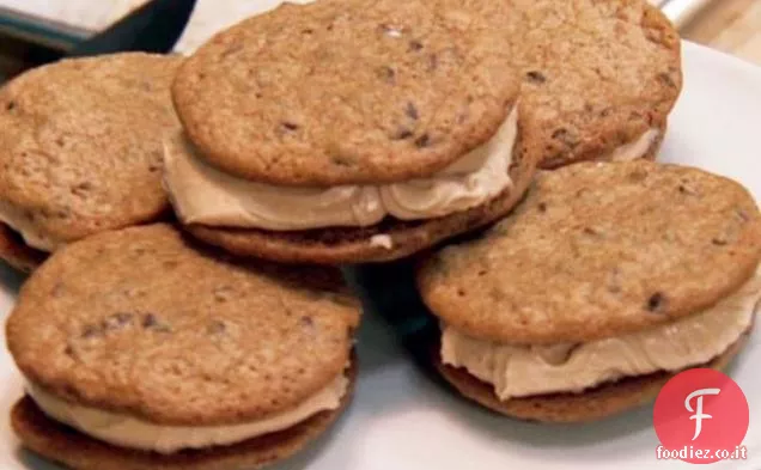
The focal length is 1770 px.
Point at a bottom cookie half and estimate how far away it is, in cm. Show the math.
Location: (363, 237)
Opposite edges: (193, 235), (521, 199)
Apparent size = √((521 − 193)² + (235 − 199)²) = 330 px
Real size ≈ 6.9 cm
Depth = focal length × real size / apparent size = 1770 × 6.9 / 330 = 37.0 cm
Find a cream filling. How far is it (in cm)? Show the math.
Location: (334, 202)
Opposite edges: (174, 202), (509, 181)
Apparent size = √((509 − 174)² + (202 − 181)²) = 336 px
Real size ≈ 7.1 cm
Depth = focal length × real size / apparent size = 1770 × 7.1 / 336 = 37.4 cm
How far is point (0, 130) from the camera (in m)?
0.42
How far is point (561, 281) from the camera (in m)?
0.37
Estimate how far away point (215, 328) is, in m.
0.36
